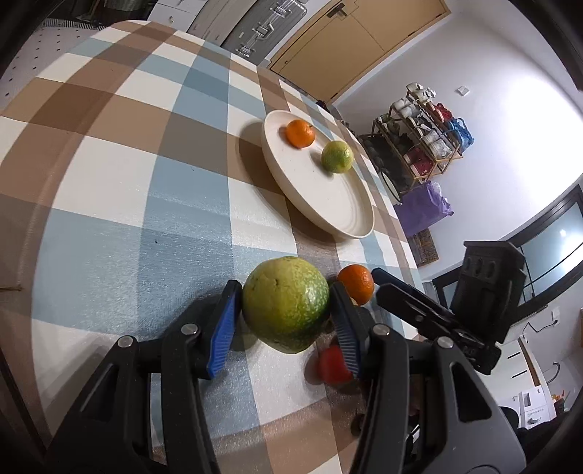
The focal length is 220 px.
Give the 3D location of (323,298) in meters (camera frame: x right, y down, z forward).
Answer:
(0.018, 0.034, 0.106)

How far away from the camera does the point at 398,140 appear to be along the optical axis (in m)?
1.756

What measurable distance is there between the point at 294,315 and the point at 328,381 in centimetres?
11.4

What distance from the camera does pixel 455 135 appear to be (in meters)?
1.289

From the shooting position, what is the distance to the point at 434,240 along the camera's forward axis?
162.4 centimetres

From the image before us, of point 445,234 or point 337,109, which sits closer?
point 445,234

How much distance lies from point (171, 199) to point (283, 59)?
9.998ft

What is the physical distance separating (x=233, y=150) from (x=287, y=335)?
211 mm

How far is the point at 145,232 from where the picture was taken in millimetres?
136

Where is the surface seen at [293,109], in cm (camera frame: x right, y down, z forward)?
(1.8, -26.2, 44.7)

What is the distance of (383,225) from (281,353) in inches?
15.43

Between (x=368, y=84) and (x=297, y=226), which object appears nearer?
(x=297, y=226)

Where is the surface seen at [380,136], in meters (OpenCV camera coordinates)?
(0.962, -0.932, 2.006)

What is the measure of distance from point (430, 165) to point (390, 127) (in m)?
0.558

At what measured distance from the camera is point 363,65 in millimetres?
2448

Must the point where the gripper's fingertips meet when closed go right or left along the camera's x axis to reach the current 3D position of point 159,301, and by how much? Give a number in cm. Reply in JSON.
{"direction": "left", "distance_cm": 8.1}

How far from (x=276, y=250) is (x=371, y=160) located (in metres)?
1.963

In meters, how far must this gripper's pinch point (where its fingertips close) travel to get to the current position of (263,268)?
0.027

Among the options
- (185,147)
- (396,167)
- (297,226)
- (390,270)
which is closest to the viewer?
(185,147)

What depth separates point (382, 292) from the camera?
24.2 cm

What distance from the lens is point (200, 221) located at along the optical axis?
0.565 feet

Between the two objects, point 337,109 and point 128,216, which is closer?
point 128,216

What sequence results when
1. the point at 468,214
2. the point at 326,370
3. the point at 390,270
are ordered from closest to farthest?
the point at 326,370 → the point at 390,270 → the point at 468,214

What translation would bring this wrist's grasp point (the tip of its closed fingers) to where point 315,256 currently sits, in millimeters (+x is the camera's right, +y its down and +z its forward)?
(34, -4, 120)

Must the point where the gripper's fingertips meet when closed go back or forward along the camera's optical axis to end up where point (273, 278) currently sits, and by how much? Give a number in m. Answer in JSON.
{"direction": "back", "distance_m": 0.027}

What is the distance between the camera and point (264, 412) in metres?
0.124

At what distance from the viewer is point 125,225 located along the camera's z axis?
0.417 ft
